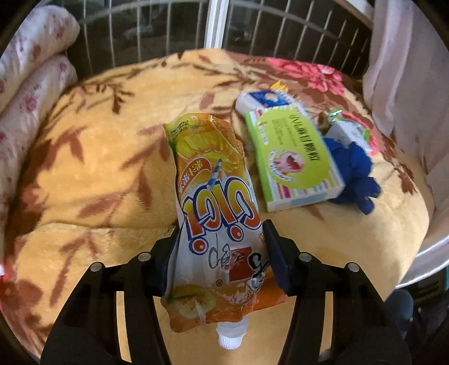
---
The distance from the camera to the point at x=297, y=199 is 6.1 inches.
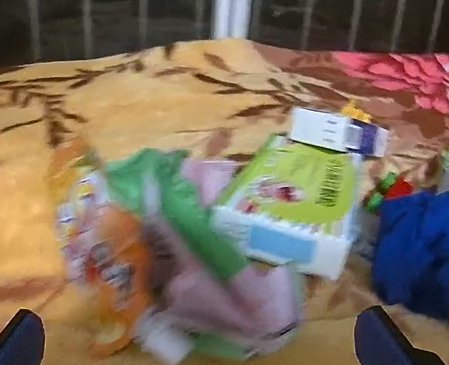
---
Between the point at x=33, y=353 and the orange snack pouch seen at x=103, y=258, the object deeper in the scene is the orange snack pouch seen at x=103, y=258.
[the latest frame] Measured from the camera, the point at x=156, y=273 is 6.4 inches away.
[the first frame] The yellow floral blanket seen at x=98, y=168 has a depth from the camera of 6.8 inches.
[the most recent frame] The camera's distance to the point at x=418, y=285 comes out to 8.4 inches.
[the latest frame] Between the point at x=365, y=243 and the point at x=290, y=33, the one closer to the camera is the point at x=365, y=243.
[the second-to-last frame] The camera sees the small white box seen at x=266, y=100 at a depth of 9.9 inches.
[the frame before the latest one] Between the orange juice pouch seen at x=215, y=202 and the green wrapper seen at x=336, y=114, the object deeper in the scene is the green wrapper.
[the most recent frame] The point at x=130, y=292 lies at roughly 6.6 inches from the camera.
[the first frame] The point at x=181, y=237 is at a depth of 3.2 inches.
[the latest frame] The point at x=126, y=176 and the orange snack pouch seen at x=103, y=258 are 2.1 inches apart.
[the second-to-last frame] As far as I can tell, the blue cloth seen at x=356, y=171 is 6.3 inches from the camera.
